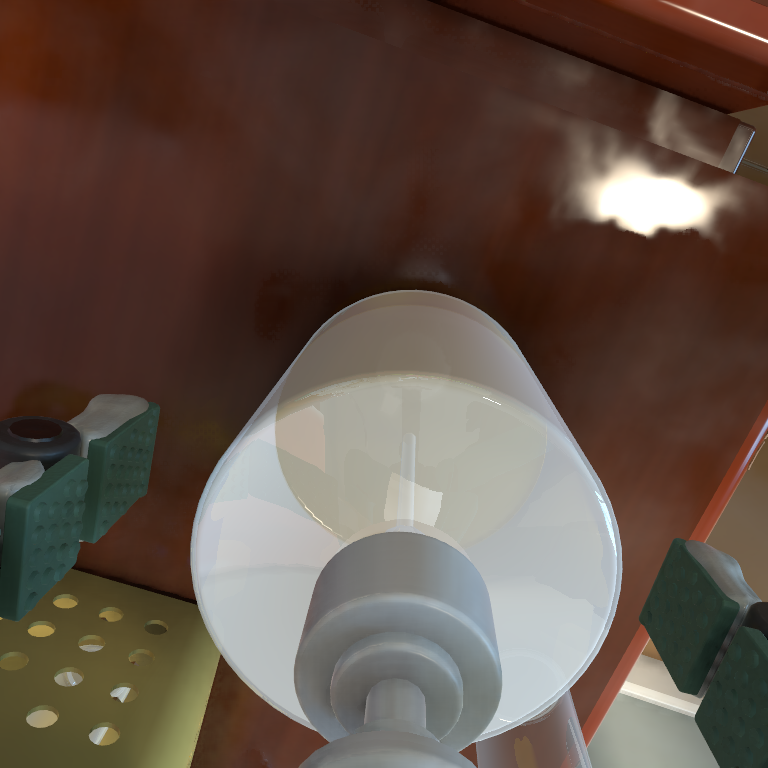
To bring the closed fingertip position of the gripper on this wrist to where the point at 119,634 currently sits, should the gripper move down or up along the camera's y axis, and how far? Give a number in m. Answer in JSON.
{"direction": "down", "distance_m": 0.052}

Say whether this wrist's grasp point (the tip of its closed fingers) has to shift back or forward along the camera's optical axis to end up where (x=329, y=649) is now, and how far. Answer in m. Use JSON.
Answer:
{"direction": "back", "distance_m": 0.052}

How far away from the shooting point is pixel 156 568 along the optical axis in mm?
238

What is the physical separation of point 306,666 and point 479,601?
0.03 m

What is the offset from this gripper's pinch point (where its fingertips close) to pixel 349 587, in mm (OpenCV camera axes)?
(-10, 1, -51)

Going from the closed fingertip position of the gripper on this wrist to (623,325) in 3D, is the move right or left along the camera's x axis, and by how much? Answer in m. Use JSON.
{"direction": "right", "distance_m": 0.070}

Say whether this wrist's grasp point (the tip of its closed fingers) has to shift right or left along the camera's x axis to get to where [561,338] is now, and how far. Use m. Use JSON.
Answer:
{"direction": "right", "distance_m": 0.051}

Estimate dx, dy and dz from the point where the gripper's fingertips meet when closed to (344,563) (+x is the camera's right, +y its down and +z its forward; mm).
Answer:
(-11, 0, -43)

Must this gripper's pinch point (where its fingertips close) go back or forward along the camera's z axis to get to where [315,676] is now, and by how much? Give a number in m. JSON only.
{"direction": "back", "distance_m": 0.051}

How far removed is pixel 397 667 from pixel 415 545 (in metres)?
0.02

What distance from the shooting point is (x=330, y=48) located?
0.604ft

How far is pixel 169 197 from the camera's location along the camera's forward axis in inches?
7.83

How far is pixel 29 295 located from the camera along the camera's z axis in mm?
210

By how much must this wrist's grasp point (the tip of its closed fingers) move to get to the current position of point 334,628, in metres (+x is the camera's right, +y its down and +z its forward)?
(-0.012, 0.006, -0.054)

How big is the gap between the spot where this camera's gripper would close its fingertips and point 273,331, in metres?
0.09

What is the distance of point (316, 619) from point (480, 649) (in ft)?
0.08

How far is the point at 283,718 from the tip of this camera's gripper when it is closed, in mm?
155

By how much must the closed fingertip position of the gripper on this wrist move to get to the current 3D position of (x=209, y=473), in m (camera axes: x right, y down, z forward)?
(-0.066, 0.002, 0.079)

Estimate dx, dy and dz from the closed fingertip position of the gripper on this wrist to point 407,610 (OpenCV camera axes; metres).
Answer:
(-0.002, 0.003, -0.055)

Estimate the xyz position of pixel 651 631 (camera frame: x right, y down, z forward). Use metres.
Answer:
(0.059, 0.055, 0.144)
